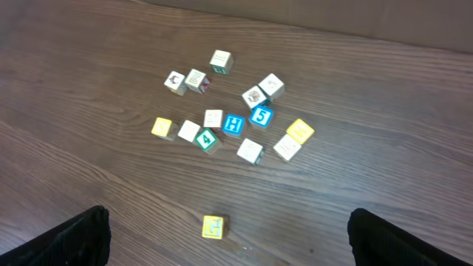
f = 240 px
Is the white cube at 271,85 under 2 cm wide?
no

Would a finger opening of 7 cm be wide enough for the yellow block at 299,130?
yes

Where is the white cube at 271,85 vertically in the frame compared to the yellow block at 299,130, up or down?
up

